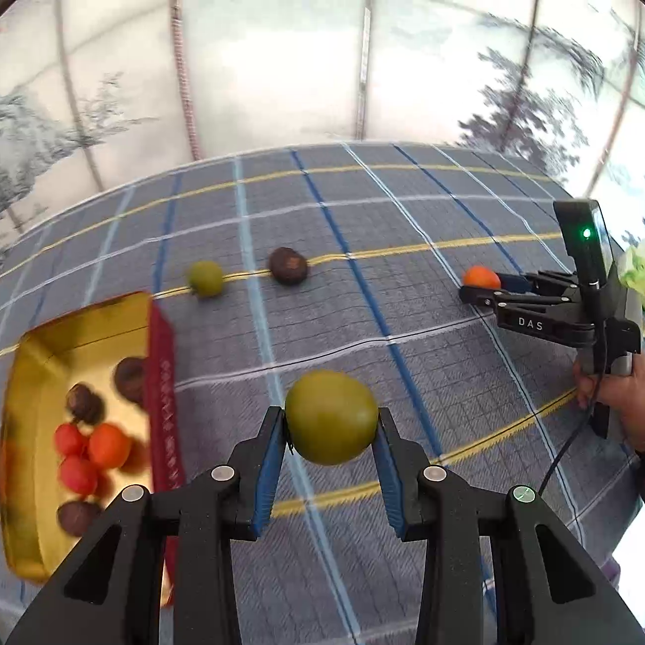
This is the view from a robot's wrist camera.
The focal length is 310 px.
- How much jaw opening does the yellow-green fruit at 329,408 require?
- I'd say 1.3 inches.
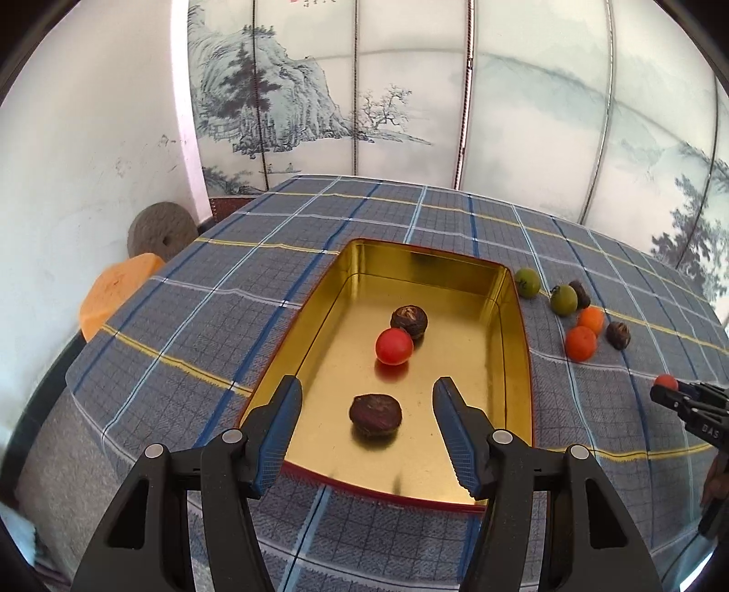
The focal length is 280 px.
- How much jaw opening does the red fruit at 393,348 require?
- I'd say 1.2 inches.
